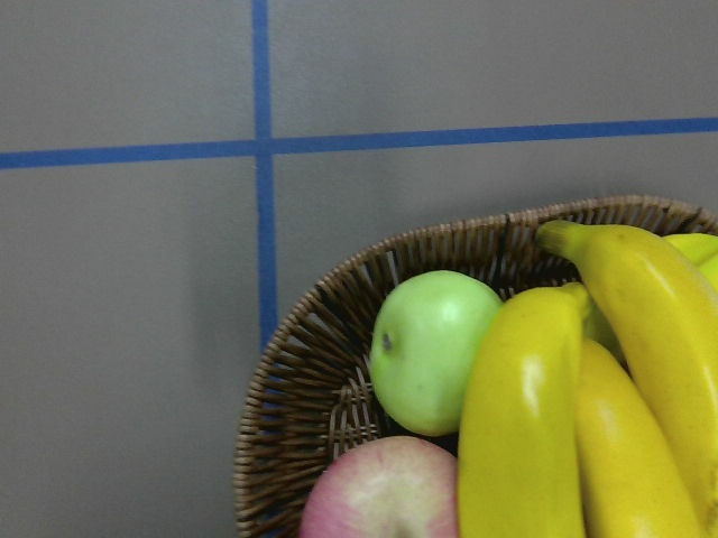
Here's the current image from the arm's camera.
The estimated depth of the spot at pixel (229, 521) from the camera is 10 inches.
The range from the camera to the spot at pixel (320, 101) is 12 inches.
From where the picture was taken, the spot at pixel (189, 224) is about 12 inches away.
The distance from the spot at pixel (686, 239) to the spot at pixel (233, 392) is 10 inches.
